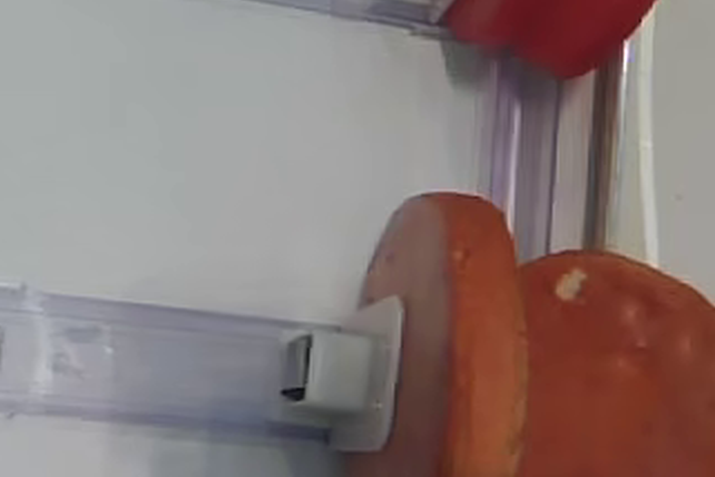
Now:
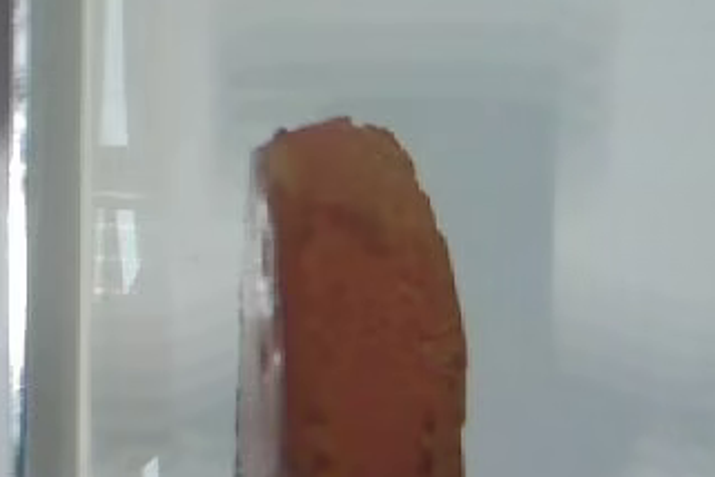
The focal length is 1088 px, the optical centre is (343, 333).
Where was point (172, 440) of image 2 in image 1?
hidden
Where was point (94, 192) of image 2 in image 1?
[616, 141]
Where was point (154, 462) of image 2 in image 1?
hidden
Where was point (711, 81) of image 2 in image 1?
out of view
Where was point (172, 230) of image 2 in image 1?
[657, 174]
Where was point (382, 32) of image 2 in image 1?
out of view
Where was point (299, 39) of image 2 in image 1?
out of view
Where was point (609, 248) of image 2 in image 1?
out of view
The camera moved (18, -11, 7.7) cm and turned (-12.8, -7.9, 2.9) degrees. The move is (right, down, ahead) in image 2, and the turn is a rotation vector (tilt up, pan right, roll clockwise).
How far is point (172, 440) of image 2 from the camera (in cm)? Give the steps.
Same point in image 1: hidden, so can't triangulate
Depth ≈ 24.6 cm
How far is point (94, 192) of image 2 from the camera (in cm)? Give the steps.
Same point in image 1: (616, 141)
Lens distortion: small
Corrected for the turn = (616, 141) rotated by (12.8, 7.9, -2.9) degrees = (791, -161)
Disparity in x = 791 − 94 = 697 px
Pixels from centre = 791 − 343 = 448 px
Depth = (focal length × move right − pixels from centre × move ahead) ÷ disparity = (1088 × 18 − 448 × 7.7) ÷ 697 = (19584 − 3449.6) ÷ 697 = 16134.4 ÷ 697 = 23.1 cm
